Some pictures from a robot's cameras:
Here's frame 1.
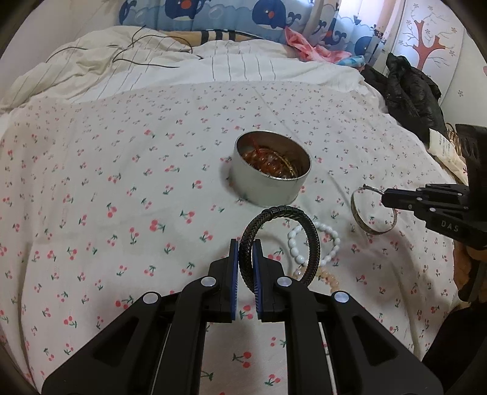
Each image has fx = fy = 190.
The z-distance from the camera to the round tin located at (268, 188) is 202 millimeters.
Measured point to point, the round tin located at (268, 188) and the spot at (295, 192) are 39 millimeters apart.
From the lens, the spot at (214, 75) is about 487 millimeters away.
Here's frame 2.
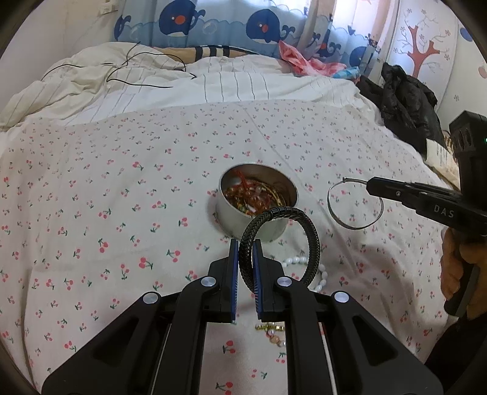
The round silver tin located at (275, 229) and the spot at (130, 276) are 175 millimeters apart.
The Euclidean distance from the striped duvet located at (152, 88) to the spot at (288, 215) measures 603 millimeters.
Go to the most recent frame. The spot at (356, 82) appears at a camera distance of 824 millimeters.
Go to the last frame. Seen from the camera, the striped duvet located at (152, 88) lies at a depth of 486 millimeters.
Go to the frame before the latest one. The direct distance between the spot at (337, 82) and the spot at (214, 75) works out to 531 millimeters.
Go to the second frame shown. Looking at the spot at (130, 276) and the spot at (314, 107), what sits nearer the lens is the spot at (130, 276).
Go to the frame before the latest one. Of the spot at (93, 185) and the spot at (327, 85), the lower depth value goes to the spot at (93, 185).
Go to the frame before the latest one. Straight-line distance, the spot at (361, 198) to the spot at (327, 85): 582 millimeters.
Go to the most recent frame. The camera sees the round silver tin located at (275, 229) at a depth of 213 millimeters.
